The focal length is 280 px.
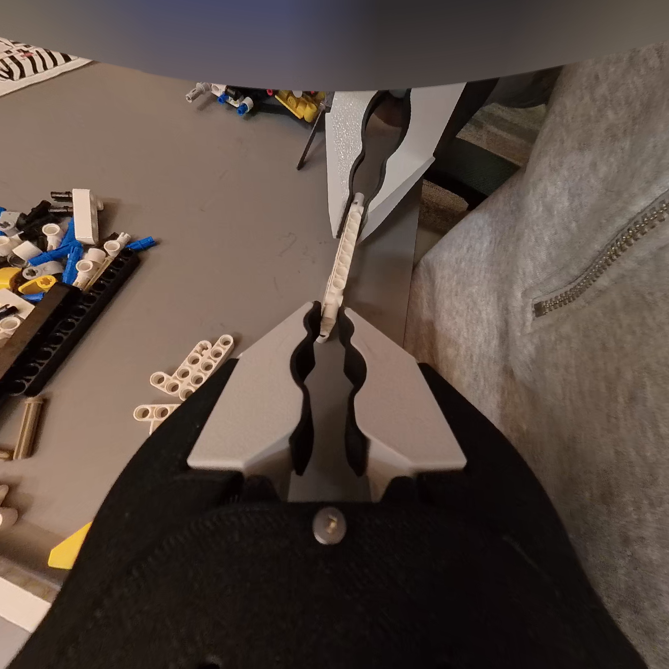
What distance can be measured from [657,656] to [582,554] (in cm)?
2.4

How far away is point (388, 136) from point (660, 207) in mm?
234

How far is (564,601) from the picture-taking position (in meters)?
0.045

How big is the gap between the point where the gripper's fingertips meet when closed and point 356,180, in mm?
142

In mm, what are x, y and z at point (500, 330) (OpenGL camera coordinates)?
(100, 2, -168)

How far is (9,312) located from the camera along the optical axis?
0.434 feet

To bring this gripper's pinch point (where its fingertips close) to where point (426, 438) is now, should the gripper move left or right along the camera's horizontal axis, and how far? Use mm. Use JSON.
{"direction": "right", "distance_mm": 23}

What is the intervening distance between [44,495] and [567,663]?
174 mm

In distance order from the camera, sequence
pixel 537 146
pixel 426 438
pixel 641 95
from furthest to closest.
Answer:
pixel 537 146 → pixel 641 95 → pixel 426 438

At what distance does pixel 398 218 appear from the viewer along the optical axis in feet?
0.753

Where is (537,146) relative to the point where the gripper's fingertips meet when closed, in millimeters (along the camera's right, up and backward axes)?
(115, 92, -6)

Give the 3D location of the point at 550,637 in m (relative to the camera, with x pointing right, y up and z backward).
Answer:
(0.030, -0.042, -0.039)

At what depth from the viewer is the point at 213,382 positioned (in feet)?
0.282

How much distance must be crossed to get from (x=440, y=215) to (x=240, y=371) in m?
0.956

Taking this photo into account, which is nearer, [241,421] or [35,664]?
[35,664]

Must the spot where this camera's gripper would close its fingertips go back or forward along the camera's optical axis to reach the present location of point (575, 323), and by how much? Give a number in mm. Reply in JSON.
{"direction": "back", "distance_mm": 35}

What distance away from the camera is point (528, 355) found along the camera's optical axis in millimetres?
138

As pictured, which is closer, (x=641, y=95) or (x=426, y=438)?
(x=426, y=438)

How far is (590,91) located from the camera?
5.19 inches

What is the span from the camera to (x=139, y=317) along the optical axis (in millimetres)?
153

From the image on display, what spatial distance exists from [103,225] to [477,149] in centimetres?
42.4

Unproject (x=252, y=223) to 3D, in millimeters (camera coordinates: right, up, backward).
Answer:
(-56, 77, -194)

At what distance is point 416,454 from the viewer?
0.066m

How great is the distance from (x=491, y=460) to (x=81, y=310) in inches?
7.34

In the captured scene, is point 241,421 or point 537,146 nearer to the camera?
point 241,421

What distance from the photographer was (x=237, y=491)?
0.061 meters

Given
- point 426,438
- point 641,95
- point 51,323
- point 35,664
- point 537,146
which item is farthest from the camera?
point 537,146
